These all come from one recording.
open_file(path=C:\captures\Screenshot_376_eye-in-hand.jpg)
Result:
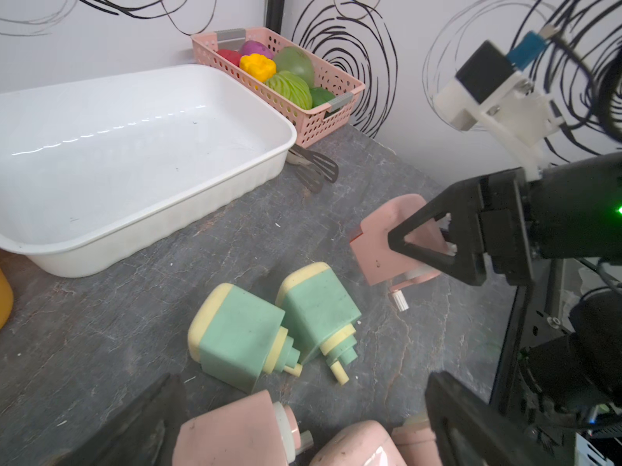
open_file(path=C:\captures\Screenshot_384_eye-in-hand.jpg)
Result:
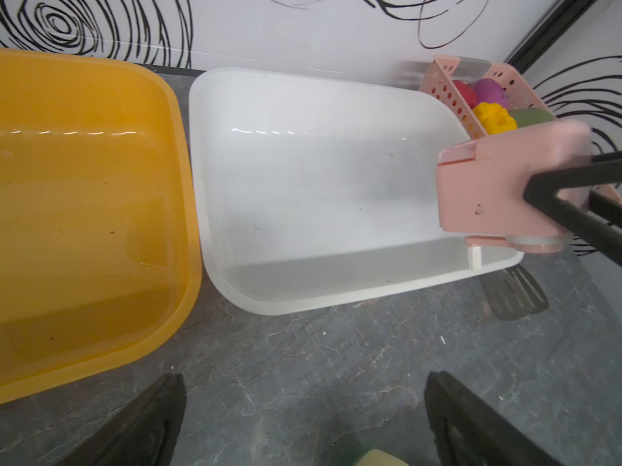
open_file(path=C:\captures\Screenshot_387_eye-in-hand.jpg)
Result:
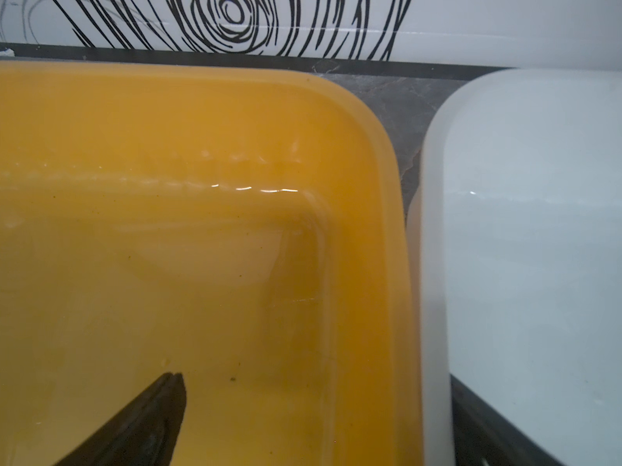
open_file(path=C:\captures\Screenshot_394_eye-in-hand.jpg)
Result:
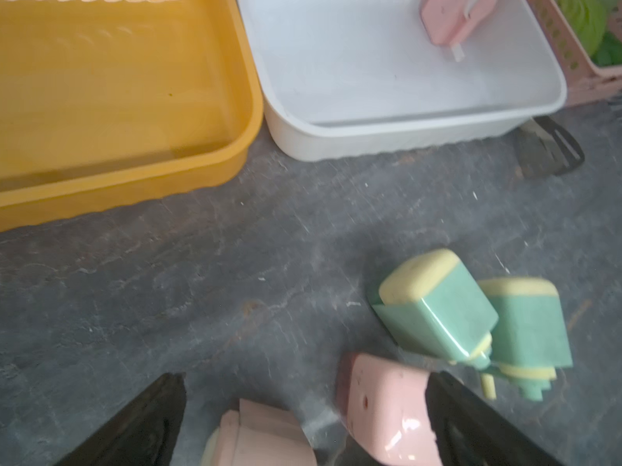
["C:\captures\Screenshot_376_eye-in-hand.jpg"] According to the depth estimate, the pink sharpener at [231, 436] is 16 centimeters from the camera.
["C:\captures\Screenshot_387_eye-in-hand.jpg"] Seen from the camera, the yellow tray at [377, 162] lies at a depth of 10 centimeters.
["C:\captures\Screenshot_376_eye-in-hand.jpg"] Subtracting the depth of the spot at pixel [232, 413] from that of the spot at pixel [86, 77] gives 28 centimeters.
